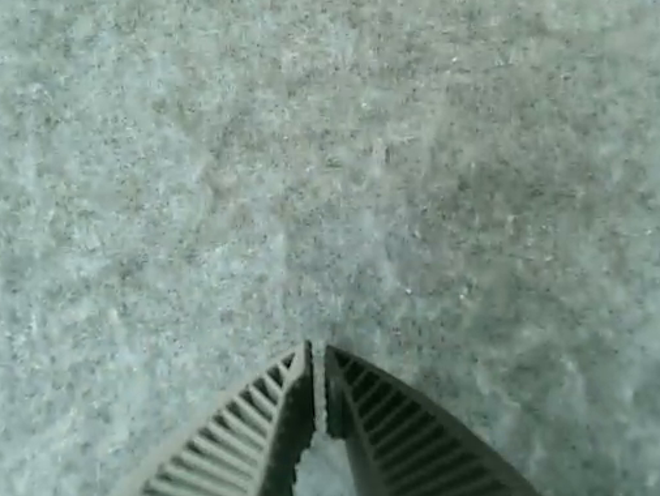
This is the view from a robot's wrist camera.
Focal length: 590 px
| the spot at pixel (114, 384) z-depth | 6.1 in |
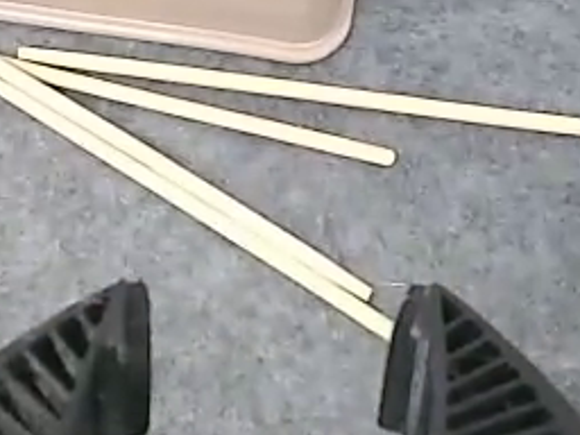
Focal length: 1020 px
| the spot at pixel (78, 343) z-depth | 4.7 in |
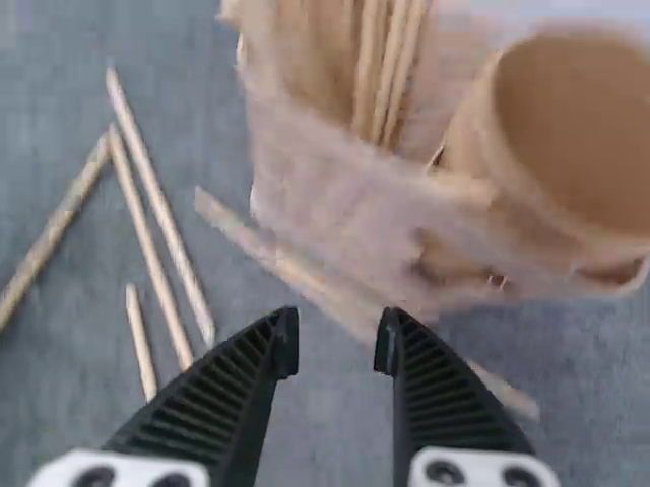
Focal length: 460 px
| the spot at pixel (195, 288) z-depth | 10.5 in |
